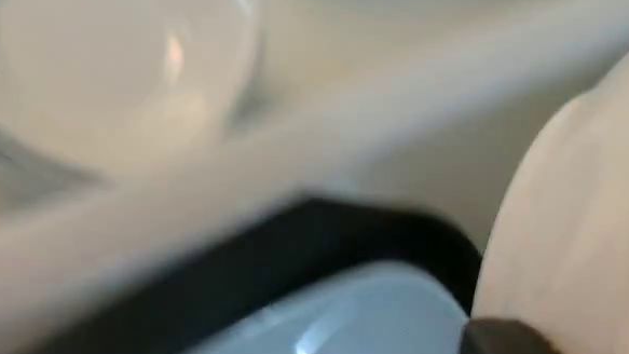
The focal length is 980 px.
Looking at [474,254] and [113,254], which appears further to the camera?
[474,254]

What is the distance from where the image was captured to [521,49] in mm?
337

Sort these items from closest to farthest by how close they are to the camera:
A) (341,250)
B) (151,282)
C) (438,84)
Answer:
(438,84), (151,282), (341,250)

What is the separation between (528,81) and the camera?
0.34 meters

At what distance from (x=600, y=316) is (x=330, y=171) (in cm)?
20.0

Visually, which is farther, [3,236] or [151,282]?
[151,282]

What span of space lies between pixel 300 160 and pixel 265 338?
0.460 feet

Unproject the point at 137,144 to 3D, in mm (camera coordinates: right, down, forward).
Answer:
(-66, -12, 361)

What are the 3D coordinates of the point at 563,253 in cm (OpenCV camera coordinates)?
(2.8, 0.9, 11.9)

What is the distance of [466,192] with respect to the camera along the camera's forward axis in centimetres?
45.8

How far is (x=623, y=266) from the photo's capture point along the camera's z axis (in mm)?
103

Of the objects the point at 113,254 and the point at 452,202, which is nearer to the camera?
the point at 113,254

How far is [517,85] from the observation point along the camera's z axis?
340mm

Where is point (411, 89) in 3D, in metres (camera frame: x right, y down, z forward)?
(0.030, -0.027, 0.309)

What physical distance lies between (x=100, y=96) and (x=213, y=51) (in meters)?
0.05

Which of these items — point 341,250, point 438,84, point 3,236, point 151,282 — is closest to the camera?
point 3,236

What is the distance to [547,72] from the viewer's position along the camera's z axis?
347 millimetres

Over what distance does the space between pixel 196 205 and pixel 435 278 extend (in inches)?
7.64

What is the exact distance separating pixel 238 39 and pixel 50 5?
3.03 inches

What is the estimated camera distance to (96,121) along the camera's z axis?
36.3cm

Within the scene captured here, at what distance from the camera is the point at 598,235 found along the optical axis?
111 millimetres

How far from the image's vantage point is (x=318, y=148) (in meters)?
0.29

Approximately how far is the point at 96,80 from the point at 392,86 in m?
0.13
